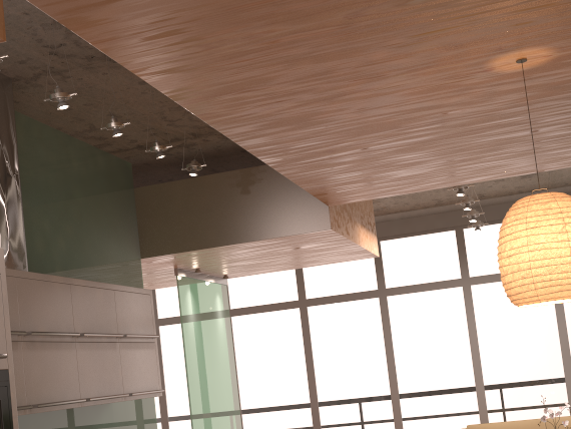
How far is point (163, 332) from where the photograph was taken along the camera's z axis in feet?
38.0

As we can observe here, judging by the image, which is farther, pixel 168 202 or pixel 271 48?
pixel 168 202

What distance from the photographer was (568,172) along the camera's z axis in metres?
9.67

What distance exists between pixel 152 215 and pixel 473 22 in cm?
415

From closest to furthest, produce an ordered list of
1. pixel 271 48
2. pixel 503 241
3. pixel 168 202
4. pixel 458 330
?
1. pixel 271 48
2. pixel 503 241
3. pixel 168 202
4. pixel 458 330

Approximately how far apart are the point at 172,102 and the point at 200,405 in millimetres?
3179

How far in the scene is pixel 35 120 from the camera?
228 inches

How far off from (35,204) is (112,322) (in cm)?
89

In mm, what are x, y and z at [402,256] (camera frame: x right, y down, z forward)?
(1434, 516, 10894)

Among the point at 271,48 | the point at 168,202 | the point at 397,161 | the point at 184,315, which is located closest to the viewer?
the point at 271,48

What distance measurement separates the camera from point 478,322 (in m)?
10.5

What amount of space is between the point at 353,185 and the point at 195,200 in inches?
59.0

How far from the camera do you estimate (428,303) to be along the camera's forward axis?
10721 mm

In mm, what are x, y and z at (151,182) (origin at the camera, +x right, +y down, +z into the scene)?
(-1189, -276, 7898)

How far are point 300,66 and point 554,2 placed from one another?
976 millimetres

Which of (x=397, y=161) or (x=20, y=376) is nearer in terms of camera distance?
(x=20, y=376)

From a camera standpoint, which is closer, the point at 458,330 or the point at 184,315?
the point at 184,315

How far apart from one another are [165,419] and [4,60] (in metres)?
7.51

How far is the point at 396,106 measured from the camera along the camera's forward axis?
4.29m

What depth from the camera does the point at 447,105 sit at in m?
4.37

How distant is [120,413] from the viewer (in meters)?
6.22

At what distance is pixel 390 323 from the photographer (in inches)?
426

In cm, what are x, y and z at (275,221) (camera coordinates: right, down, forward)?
(-7, 5, 676)
